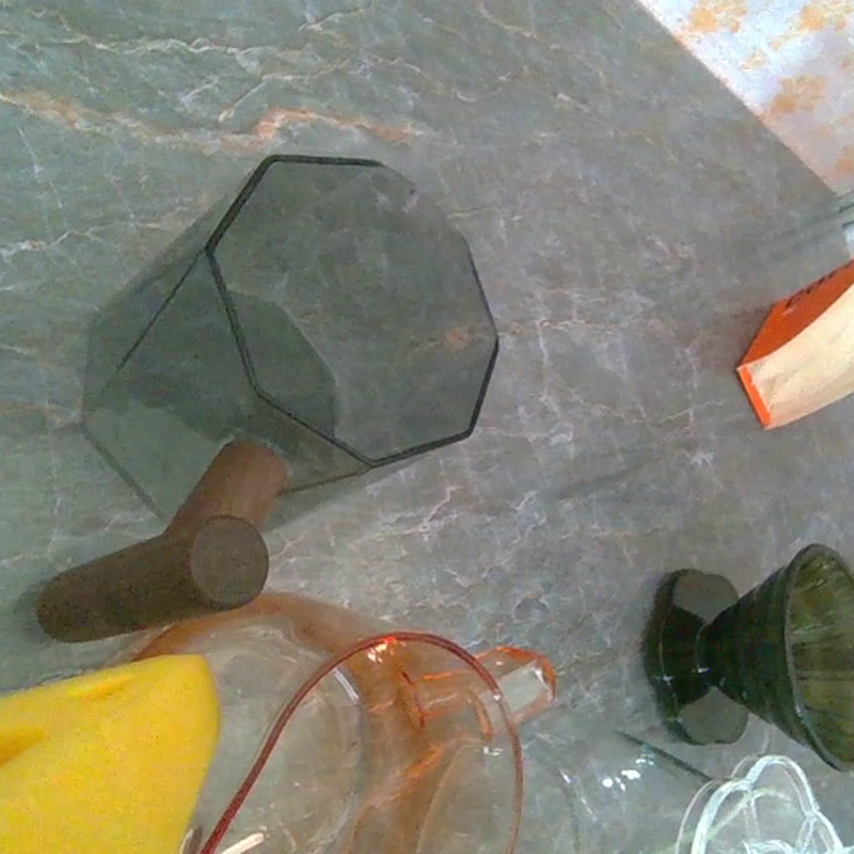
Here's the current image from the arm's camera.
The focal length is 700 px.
[request] When shrinking the frame from the right edge only, which survives the crop longest, the green dripper located at column 783, row 652 or the orange dripper located at column 376, row 748?
[reply] The orange dripper.
[request] Sliding the orange dripper located at column 376, row 748 toward the green dripper located at column 783, row 652? Push it right or left, as the camera sees it?
[reply] Right.
